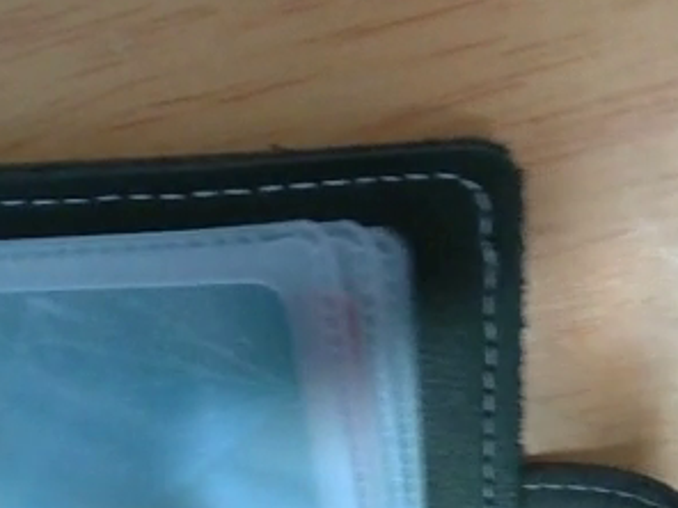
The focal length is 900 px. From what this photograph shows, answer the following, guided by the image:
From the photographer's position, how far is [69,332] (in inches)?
3.56

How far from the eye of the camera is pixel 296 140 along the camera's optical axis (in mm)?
87

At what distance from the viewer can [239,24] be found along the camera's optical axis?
8.3 cm

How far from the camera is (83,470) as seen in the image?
9.8 centimetres

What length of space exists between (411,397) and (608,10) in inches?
1.66

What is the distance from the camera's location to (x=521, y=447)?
0.099m

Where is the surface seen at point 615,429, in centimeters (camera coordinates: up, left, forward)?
(-2.0, -3.2, 10.1)

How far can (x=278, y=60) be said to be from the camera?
8.4 cm

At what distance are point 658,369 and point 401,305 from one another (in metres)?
0.032

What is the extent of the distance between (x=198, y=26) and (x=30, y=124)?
0.019m

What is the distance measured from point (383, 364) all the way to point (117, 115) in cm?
3.5

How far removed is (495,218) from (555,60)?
0.016m

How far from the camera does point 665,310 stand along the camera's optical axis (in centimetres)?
9.4

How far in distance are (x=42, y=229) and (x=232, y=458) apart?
30 millimetres

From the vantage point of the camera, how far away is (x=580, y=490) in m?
0.103

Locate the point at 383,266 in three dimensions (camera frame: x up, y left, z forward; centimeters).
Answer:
(-0.1, -0.4, 8.5)

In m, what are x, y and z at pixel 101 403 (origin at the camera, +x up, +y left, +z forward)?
(-0.016, 0.024, 0.094)

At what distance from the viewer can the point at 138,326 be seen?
8.9cm
